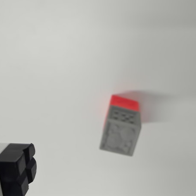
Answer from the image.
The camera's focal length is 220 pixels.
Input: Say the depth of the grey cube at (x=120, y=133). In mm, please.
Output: about 330mm
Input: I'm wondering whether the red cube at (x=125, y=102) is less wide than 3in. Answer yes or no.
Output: yes
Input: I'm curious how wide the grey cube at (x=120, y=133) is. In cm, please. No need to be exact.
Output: about 5cm
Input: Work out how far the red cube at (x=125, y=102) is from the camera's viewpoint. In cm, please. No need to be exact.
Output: about 41cm
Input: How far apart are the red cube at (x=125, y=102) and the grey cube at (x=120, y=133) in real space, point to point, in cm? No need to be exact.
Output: about 9cm
